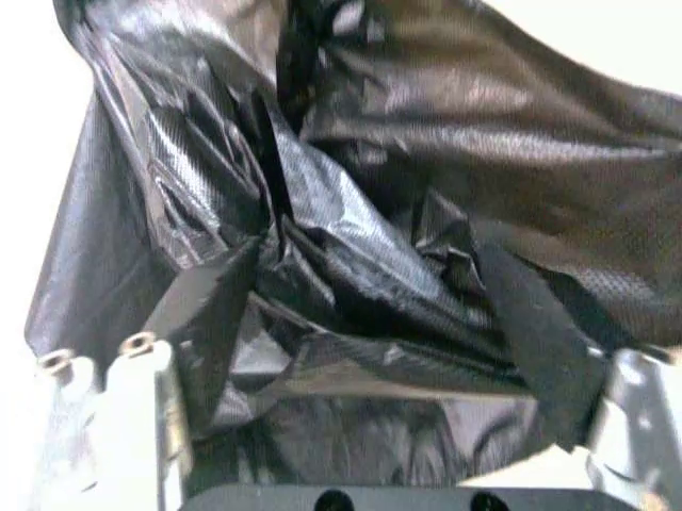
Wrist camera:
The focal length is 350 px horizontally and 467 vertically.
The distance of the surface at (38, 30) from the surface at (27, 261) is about 0.125 meters.
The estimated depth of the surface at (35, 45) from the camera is 0.234 meters.
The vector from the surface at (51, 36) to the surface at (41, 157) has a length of 0.070 meters.
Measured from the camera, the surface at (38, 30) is 0.237 meters away.
